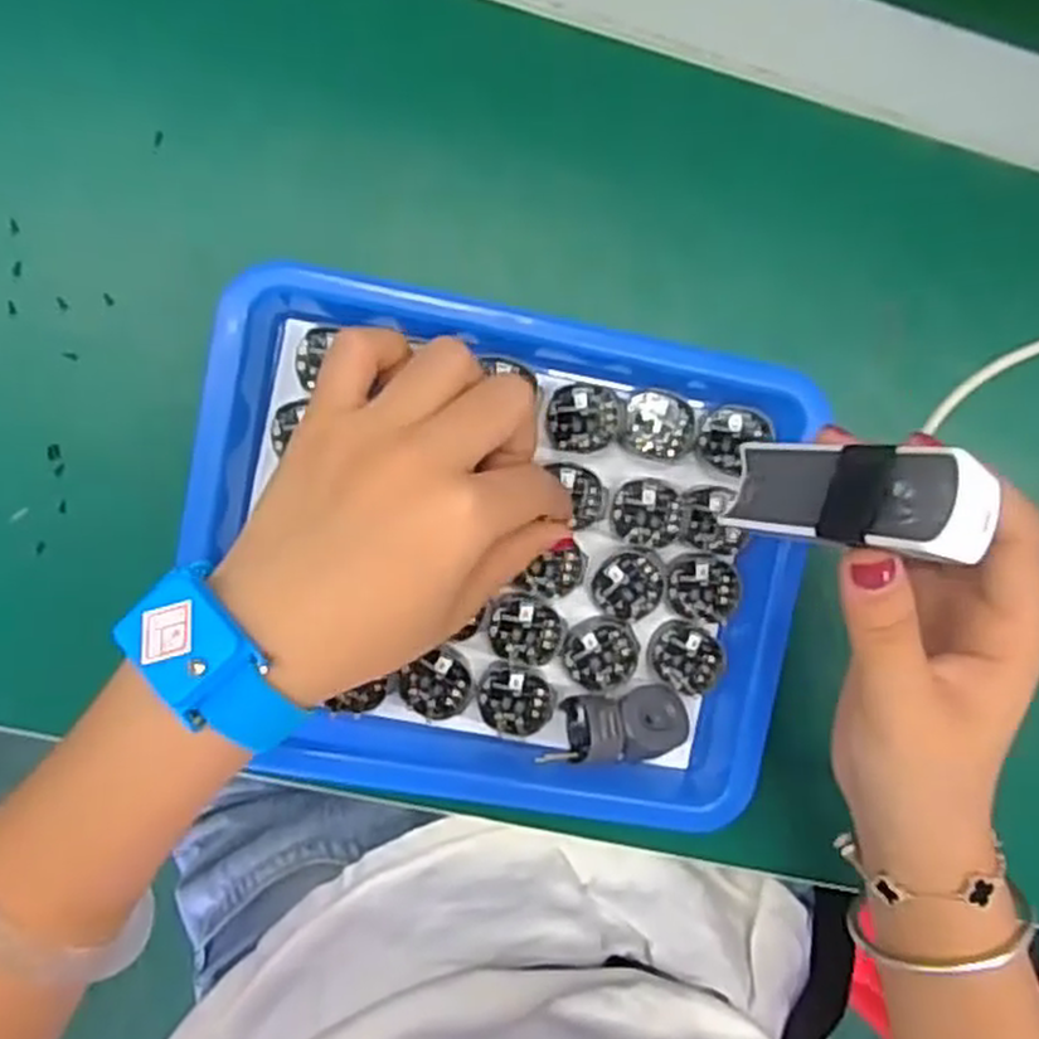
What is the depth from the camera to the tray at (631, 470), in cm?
34.9
